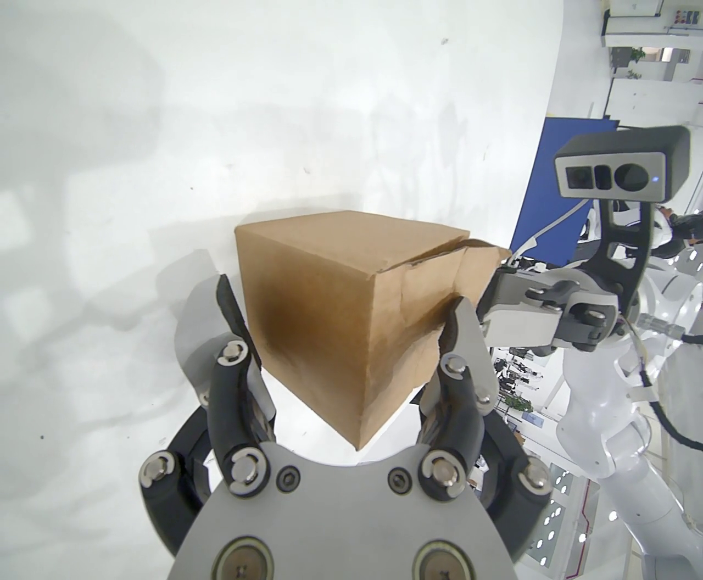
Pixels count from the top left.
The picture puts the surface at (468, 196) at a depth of 317mm.
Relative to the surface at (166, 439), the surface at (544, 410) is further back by 6734mm.
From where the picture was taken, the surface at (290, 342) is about 116mm away.
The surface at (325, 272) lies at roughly 88mm from the camera.
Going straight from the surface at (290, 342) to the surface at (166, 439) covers 89mm.
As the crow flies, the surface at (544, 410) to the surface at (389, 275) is 9253mm.
